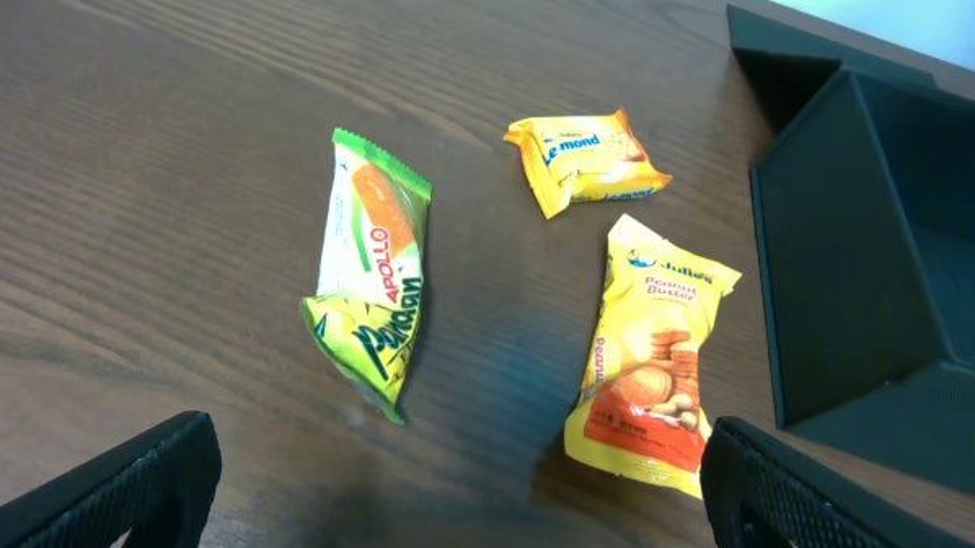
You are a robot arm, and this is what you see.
**Is the yellow packet at pixel x=636, y=424 more than 0.2 metres distant from the gripper fingertips along a straight line? Return a boolean.**
False

**Looking at this wrist camera image, in which direction, left or right, would the green packet at pixel x=361, y=312 have to be shifted to sit in line with the gripper?**
right

**vertically in the picture, does the yellow packet at pixel x=636, y=424 go down or up to reach the green packet at pixel x=361, y=312?**
up

**So if the arm pushes the gripper 0.2 metres forward, do the fingertips end up past the green packet at pixel x=361, y=312 or not? Return a boolean.**
True

